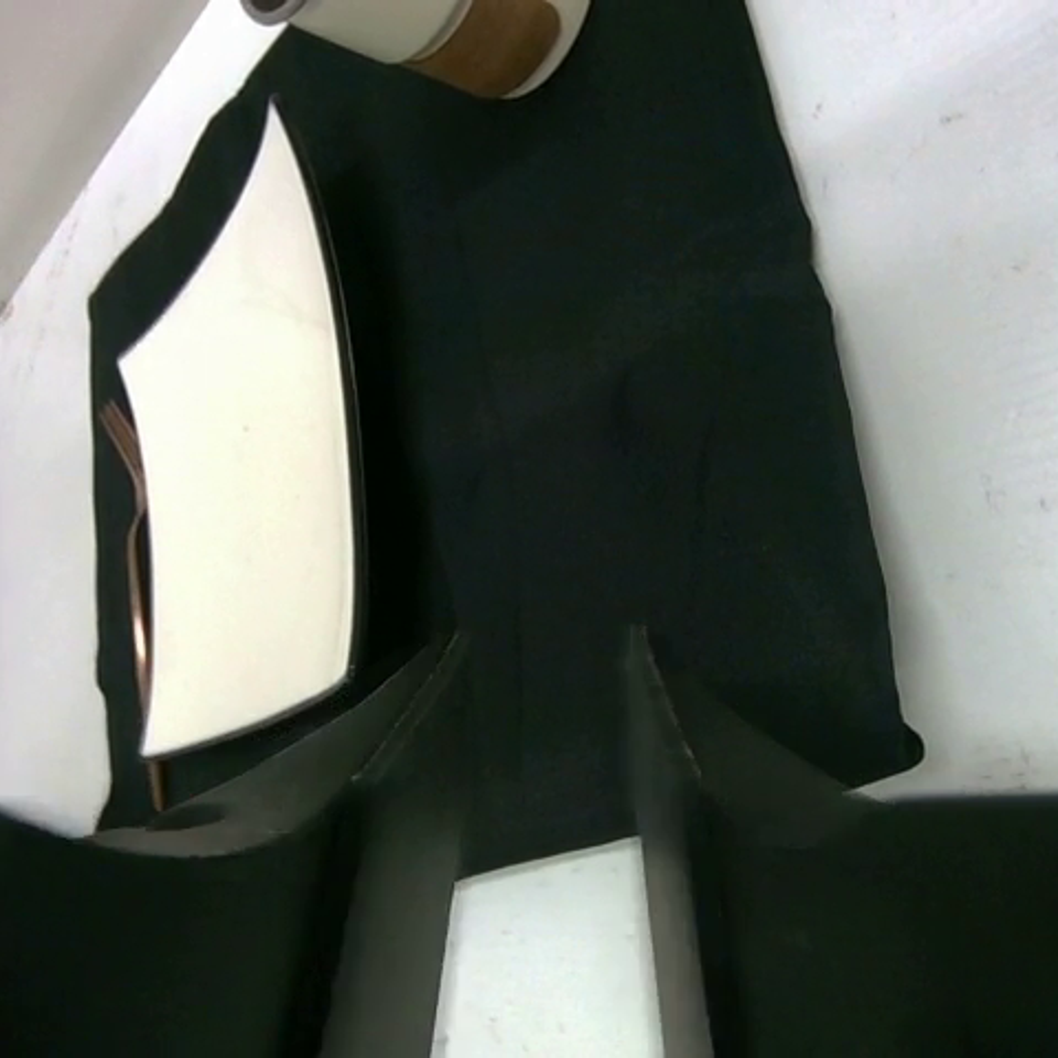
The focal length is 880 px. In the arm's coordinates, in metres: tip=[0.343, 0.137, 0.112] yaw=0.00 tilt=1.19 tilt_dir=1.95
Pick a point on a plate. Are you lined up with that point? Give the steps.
Plate: pixel (250, 508)
Going straight down, the gripper lands at: (773, 654)
Error right in the picture ~ -0.222 m
Error up in the picture ~ 0.064 m
Picture right, in the arm's axes = (cos(yaw), sin(yaw)) = (cos(0.00), sin(0.00)) = (1.000, 0.000)
Picture up, in the arm's axes = (-sin(yaw), cos(yaw)) = (0.000, 1.000)
Move = error right * picture right + error up * picture up = -0.222 * (1.000, 0.000) + 0.064 * (0.000, 1.000) = (-0.222, 0.064) m
Target = tip + move = (0.343, 0.137) + (-0.222, 0.064) = (0.121, 0.201) m
Distance to move = sqrt((-0.222)**2 + 0.064**2) = 0.231 m
Lined up (within 0.02 m)? 0.231 >= 0.02, so no
